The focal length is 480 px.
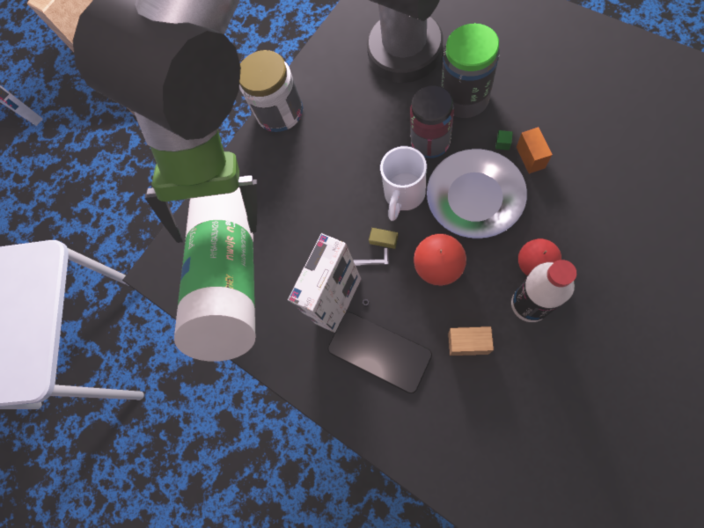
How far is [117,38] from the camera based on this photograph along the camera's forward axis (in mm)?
423

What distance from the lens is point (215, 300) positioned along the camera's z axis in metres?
0.53

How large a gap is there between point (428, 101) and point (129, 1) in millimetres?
423

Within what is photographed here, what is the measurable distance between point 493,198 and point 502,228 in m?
0.06

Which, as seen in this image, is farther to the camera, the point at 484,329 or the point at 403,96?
the point at 403,96

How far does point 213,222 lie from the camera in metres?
0.61

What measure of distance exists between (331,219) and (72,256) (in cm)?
95.7

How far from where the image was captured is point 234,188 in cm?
55.7

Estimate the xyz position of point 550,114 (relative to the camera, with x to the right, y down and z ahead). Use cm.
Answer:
(33.5, -25.2, 81.3)

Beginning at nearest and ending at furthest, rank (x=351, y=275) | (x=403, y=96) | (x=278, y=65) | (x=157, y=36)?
(x=157, y=36), (x=351, y=275), (x=278, y=65), (x=403, y=96)

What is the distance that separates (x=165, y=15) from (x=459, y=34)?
461mm

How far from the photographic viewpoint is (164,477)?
5.134 ft

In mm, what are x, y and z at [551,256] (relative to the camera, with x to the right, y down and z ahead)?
(285, -11, 689)

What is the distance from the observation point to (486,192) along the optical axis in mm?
784

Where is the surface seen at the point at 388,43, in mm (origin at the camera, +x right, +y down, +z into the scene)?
(63, -379, 828)

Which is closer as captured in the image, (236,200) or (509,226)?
(236,200)

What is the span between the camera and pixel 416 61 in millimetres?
839

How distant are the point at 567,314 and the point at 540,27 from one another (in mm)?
522

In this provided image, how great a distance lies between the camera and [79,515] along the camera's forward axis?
5.135 feet

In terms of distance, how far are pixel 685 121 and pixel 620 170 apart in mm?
137

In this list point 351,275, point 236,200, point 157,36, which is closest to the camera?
point 157,36

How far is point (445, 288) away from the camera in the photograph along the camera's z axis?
2.462ft
